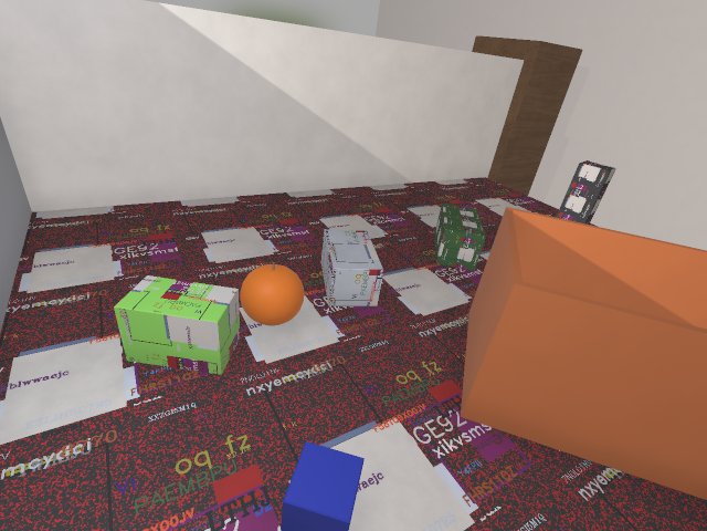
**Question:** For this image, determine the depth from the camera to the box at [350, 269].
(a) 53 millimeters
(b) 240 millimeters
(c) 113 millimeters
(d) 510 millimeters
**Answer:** (d) 510 millimeters

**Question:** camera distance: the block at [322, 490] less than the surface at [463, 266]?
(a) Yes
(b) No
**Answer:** (a) Yes

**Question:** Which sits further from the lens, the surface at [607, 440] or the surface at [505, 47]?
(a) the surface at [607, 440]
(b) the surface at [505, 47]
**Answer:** (b) the surface at [505, 47]

